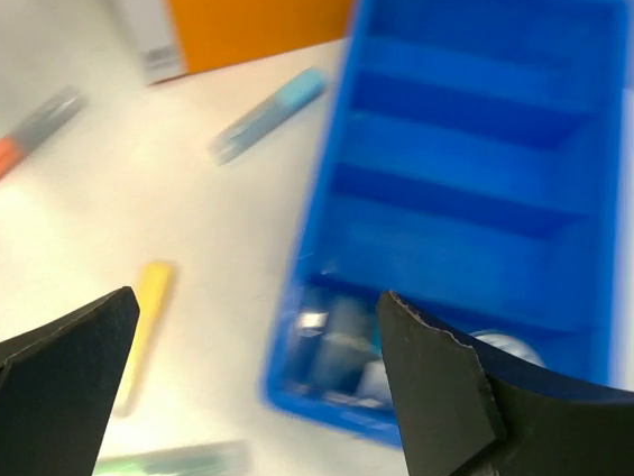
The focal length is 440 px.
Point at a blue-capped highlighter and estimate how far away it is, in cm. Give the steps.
Position in the image: (303, 88)
Edges: (214, 154), (323, 74)
Size in the image = sqrt((323 - 214)^2 + (154 - 74)^2) = 135 px
Physical size: about 11.9 cm
Depth = focal length * physical size / size in the image = 440 * 11.9 / 135 = 38.8 cm
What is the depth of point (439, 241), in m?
0.355
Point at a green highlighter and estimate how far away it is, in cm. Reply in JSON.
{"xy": [193, 465], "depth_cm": 31.0}
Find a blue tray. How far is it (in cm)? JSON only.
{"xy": [440, 116], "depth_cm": 37.0}
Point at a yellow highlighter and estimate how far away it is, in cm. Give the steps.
Position in the image: (156, 278)
Edges: (116, 413), (161, 262)
Size in the image = sqrt((161 - 116)^2 + (413 - 262)^2) = 158 px
Physical size: about 11.9 cm
Depth = focal length * physical size / size in the image = 440 * 11.9 / 158 = 33.1 cm
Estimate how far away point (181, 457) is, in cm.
31.7
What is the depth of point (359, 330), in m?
0.275
